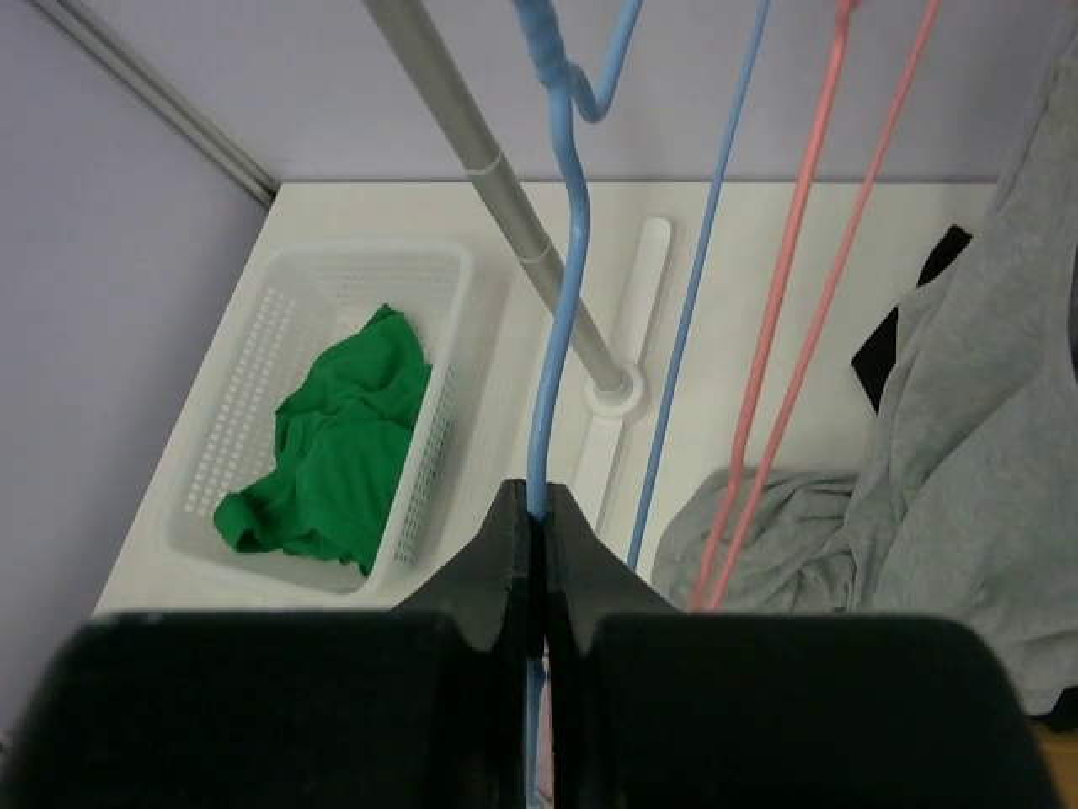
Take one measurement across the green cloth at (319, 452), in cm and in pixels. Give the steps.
True size: about 23.7 cm
Edge pixels: (289, 552), (355, 335)
Size in the image = sqrt((355 - 289)^2 + (552 - 335)^2) = 227 px
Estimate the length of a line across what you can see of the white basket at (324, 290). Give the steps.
True size: about 33.6 cm
Edge pixels: (279, 582), (366, 242)
Size in the image = sqrt((366 - 279)^2 + (582 - 242)^2) = 351 px
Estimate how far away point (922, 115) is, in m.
0.532
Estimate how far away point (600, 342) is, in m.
0.509
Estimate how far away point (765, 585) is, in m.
0.496
